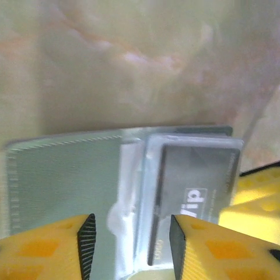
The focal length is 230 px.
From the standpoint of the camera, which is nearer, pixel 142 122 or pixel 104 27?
pixel 104 27

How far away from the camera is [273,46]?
0.203 m

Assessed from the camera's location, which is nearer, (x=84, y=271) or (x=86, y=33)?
(x=84, y=271)

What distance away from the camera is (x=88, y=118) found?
0.373 feet

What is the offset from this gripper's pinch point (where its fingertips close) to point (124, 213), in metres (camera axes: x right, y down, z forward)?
(-0.007, 0.015, 0.044)

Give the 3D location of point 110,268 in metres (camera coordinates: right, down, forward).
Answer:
(-0.019, 0.084, 0.147)

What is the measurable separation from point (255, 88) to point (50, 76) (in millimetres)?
175

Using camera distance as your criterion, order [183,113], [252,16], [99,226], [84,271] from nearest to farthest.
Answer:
[84,271] < [99,226] < [183,113] < [252,16]

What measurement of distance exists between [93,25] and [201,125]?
0.333 feet

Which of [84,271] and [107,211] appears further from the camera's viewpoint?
[107,211]

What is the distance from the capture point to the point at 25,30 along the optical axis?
88 millimetres

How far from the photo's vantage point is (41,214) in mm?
108

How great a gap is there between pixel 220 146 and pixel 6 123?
0.122 metres

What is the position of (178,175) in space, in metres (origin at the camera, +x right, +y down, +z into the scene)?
(0.024, 0.023, 0.146)

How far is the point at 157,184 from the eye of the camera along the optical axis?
0.468 feet

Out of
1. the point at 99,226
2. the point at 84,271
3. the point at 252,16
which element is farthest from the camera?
the point at 252,16

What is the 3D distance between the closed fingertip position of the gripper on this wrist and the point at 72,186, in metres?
0.037

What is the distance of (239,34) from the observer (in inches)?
6.73

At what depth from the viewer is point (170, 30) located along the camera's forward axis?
13.2 cm

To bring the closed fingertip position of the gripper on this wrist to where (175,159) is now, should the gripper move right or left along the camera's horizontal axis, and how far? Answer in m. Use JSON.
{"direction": "right", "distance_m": 0.025}

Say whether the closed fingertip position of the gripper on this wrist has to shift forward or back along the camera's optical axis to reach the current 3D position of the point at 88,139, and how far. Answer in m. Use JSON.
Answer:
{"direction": "forward", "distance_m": 0.020}

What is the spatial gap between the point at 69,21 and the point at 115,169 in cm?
7.6

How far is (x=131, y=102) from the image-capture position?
12.7 cm

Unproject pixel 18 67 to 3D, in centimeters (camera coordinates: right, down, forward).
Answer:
(-4.9, -2.9, 9.0)

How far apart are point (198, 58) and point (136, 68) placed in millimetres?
50

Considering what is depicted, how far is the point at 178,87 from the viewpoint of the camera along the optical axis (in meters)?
0.146

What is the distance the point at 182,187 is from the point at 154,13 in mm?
104
